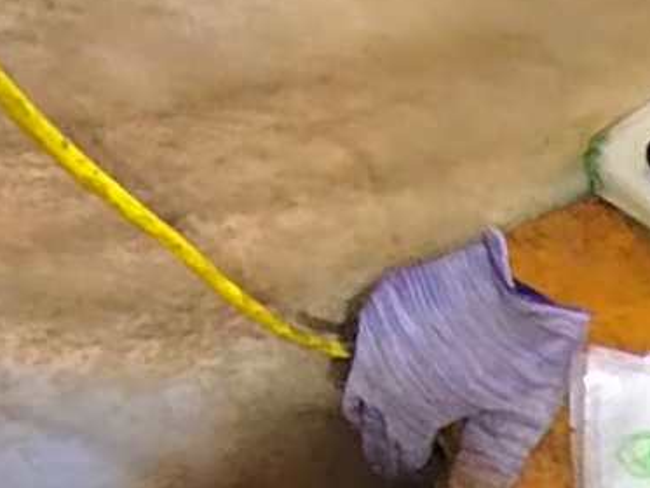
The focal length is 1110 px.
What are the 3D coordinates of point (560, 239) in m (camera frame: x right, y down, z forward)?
(0.125, -0.003, 0.581)

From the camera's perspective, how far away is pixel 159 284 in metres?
0.489

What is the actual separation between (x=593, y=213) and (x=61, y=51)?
1.021 ft

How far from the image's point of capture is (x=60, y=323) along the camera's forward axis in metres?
0.472

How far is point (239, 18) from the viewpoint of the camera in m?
0.419

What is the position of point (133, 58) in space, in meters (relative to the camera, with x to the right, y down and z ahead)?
(-0.067, -0.066, 0.407)

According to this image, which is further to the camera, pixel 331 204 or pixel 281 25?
pixel 331 204

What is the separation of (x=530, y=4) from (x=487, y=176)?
0.318 feet

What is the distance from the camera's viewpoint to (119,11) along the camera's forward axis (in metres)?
0.394

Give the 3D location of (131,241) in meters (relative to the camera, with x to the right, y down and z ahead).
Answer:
(-0.077, -0.001, 0.463)

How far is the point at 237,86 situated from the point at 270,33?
24 millimetres

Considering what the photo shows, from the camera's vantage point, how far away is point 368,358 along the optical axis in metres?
0.524

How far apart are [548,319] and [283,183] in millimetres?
137

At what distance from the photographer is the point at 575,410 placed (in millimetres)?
485

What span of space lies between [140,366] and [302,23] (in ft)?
0.584

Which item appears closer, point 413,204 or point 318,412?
point 413,204

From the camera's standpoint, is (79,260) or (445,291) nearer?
(79,260)

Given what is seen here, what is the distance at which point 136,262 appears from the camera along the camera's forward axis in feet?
1.548

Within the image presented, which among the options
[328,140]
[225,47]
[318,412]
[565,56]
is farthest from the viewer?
[318,412]

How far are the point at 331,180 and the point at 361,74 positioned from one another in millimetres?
55

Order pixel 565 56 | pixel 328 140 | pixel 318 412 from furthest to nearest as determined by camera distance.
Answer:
pixel 318 412 → pixel 565 56 → pixel 328 140

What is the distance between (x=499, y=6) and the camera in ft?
1.622

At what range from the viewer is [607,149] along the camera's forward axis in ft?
1.884
